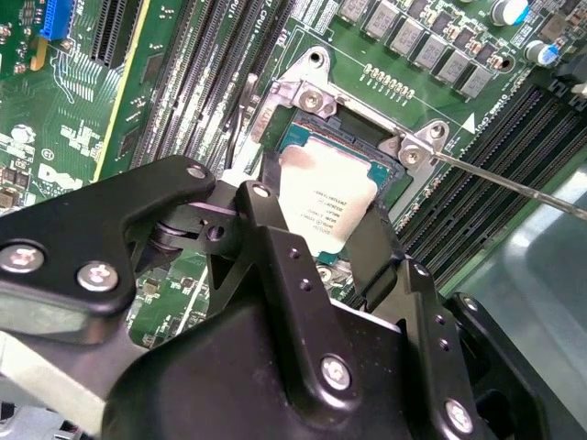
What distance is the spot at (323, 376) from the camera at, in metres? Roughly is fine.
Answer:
0.06 m
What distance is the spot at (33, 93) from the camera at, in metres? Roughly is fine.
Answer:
0.14 m
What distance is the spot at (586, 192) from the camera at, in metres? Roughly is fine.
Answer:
0.15 m
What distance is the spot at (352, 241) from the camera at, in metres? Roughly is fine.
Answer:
0.15 m
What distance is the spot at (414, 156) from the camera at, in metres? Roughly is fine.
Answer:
0.15 m
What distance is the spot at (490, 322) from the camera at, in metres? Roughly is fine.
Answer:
0.11 m
